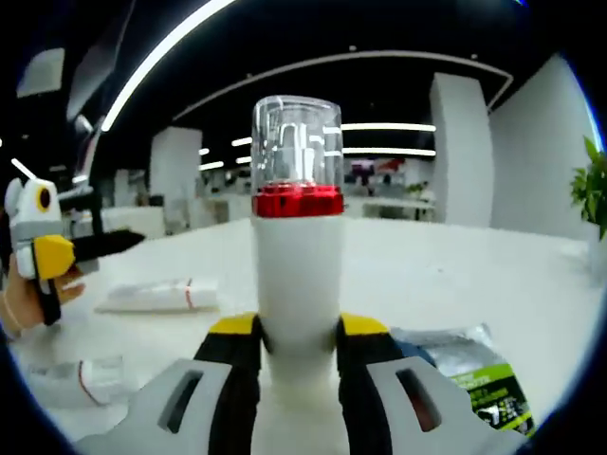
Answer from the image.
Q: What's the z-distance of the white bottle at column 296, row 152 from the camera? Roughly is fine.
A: Its depth is about 7 cm.
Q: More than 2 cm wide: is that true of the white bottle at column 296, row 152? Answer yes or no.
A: Yes
